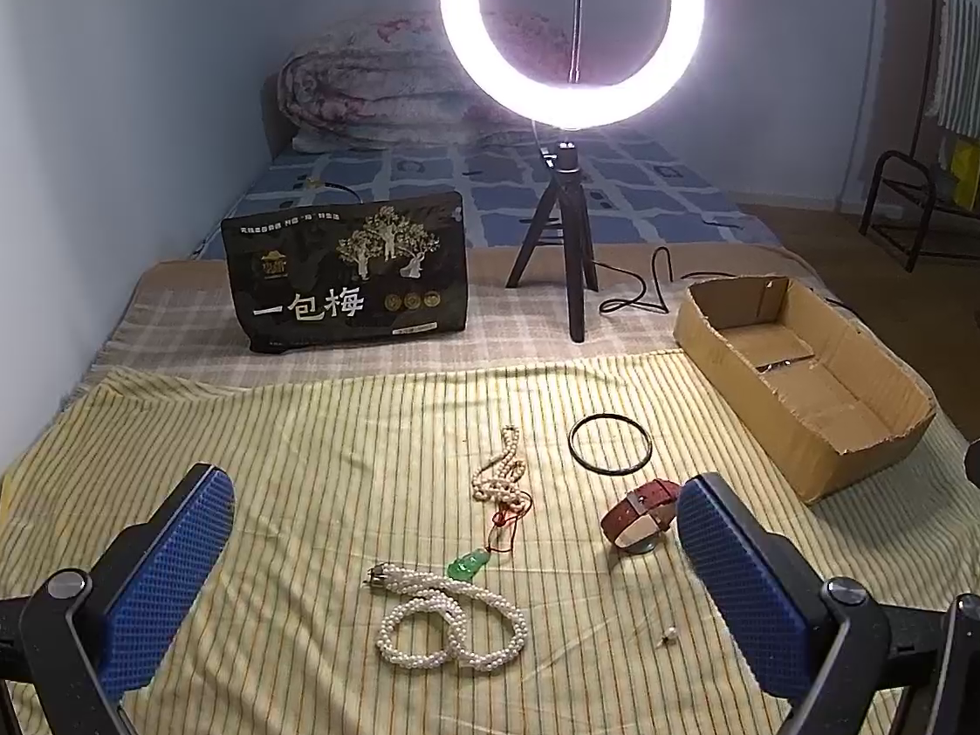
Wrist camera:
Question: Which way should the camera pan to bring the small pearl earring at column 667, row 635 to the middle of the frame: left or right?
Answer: Right.

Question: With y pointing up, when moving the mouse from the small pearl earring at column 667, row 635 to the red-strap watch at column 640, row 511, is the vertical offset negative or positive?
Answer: Positive.

